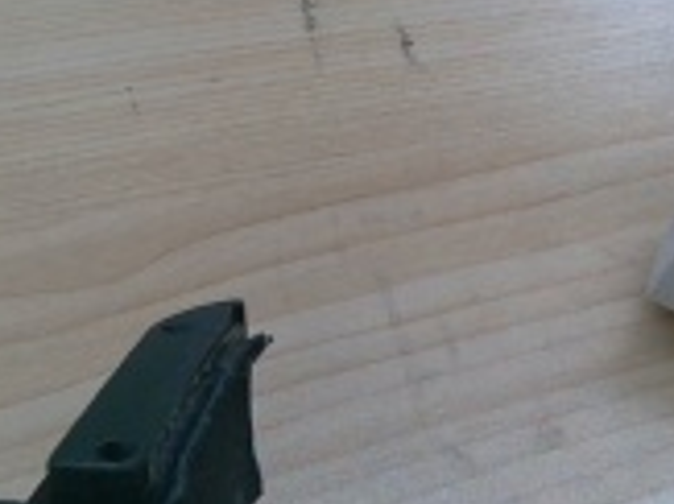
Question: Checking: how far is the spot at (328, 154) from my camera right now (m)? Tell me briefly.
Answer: Measured from the camera, the spot at (328, 154) is 0.195 m away.

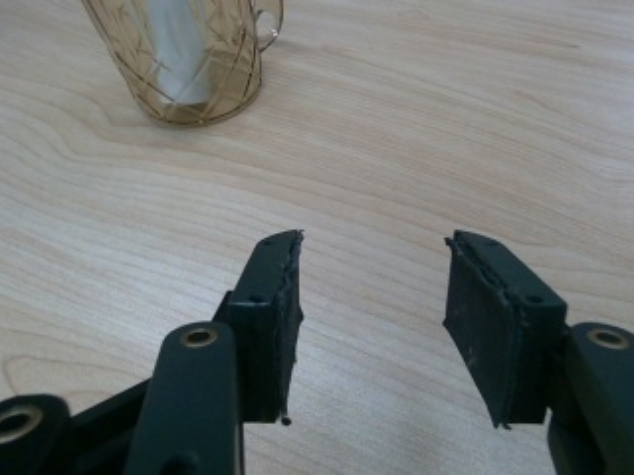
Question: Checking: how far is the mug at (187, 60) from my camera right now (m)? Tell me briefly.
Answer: Measured from the camera, the mug at (187, 60) is 0.203 m away.

